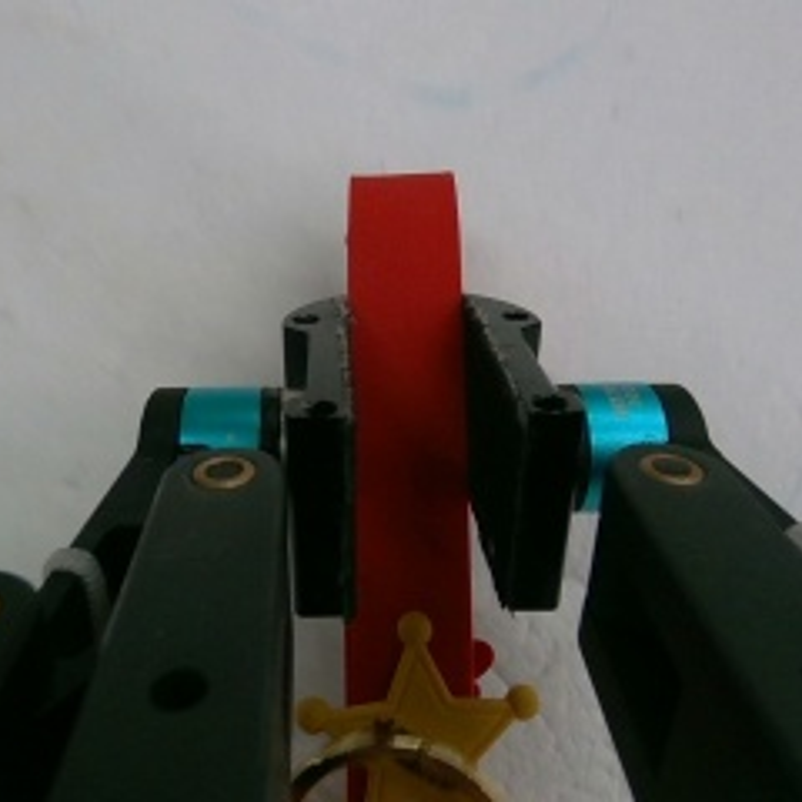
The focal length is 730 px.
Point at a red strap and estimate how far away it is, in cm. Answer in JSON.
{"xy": [402, 232], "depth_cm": 10.8}
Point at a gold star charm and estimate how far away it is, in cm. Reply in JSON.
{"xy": [419, 736], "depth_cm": 9.2}
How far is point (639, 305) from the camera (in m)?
0.130
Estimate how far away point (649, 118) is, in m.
0.144
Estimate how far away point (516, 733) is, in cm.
10.6
